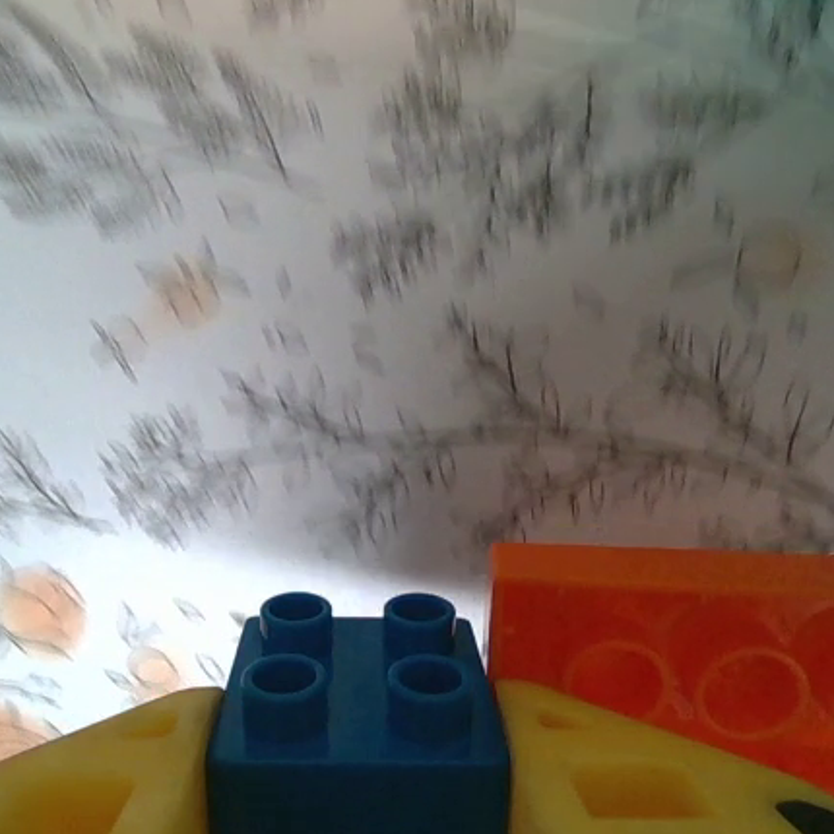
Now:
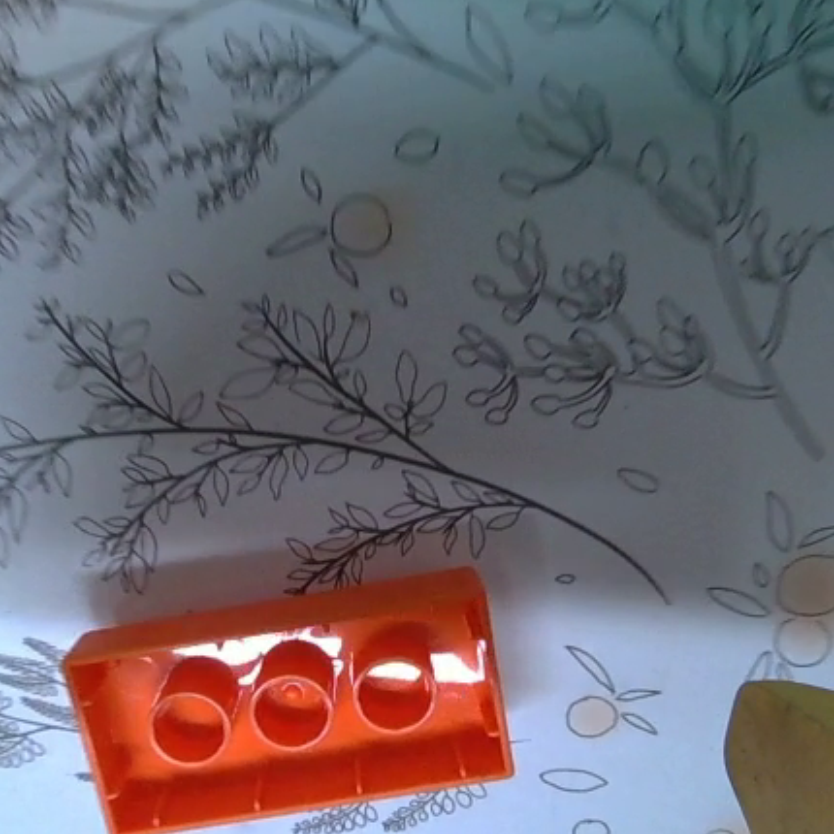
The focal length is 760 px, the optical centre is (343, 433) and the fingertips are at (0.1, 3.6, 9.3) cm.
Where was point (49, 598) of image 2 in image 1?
[417, 581]
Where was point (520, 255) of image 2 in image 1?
out of view
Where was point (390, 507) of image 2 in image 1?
[763, 526]
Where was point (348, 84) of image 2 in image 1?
[772, 126]
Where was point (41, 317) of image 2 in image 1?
[448, 321]
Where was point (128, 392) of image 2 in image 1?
[520, 395]
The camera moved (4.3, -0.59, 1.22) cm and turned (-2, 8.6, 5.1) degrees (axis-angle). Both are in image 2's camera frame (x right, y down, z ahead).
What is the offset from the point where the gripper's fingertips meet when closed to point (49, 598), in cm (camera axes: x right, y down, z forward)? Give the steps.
Match in image 1: (417, 581)
Lens distortion: small
With the camera's turn undone = (417, 581) rotated by (2, -8.6, -5.1) degrees = (314, 551)
Shift in x = 314 - 49 = 265 px
Pixels from centre = 314 - 343 = -29 px
Depth = (focal length * move right - pixels from centre * move ahead) / shift = (760 * 4.3 - (-29) * 1.22) / 265 = (3268 - (-35.38)) / 265 = 3303.38 / 265 = 12.5 cm
Right of the camera = (x - centre x) * depth / focal length = (49 - 343) * 12.5 / 760 = -4.8 cm
Down from the camera = (y - centre y) * depth / focal length = (598 - 433) * 12.5 / 760 = 2.7 cm
Offset = (right, down, depth) - fingertips = (-4.8, 2.7, 12.5) - (0.1, 3.6, 9.3) = (-4.9, -0.9, 3.2) cm
Is that point where the fingertips would close? no
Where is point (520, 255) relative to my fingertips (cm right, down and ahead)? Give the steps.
Match in image 1: out of view, so can't triangulate
Depth by eye: about 11.4 cm
Right of the camera = (x - centre x) * depth / focal length = (520 - 343) * 11.4 / 760 = 2.7 cm
Down from the camera = (y - centre y) * depth / focal length = (255 - 433) * 11.4 / 760 = -2.7 cm
Offset = (right, down, depth) - fingertips = (2.7, -2.7, 11.4) - (0.1, 3.6, 9.3) = (2.6, -6.3, 2.1) cm
Is that point where the fingertips would close? no
